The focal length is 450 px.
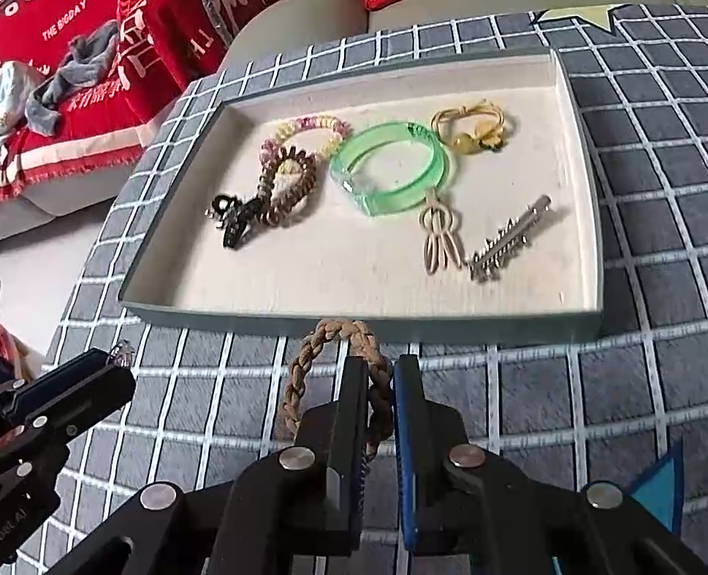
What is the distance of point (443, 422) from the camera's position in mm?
96

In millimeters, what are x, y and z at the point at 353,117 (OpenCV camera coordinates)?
(-1, -135, 341)

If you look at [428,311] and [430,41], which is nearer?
[428,311]

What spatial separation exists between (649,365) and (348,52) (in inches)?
15.39

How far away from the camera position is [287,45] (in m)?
0.607

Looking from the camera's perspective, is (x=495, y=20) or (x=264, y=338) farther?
(x=495, y=20)

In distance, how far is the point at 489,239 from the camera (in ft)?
0.761

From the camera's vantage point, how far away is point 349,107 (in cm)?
35.1

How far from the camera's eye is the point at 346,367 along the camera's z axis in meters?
0.116

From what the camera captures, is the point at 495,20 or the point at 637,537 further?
the point at 495,20

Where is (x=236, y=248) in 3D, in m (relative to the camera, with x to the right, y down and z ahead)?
(-0.082, -0.026, 0.306)

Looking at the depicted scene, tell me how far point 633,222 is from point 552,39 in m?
0.210

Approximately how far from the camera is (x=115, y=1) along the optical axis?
117.8cm

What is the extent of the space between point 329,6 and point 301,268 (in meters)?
0.640

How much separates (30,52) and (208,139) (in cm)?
179.6

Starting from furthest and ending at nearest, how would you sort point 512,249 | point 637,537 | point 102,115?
1. point 102,115
2. point 512,249
3. point 637,537

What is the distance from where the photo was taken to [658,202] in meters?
0.213

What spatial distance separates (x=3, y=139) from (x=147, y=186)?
1.398 metres

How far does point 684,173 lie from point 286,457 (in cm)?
27.2

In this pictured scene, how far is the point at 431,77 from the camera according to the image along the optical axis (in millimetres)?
311

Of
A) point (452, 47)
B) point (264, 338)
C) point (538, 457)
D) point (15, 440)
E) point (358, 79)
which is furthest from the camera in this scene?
point (452, 47)

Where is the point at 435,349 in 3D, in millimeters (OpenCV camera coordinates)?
(41, 31, 222)

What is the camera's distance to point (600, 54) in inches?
11.48
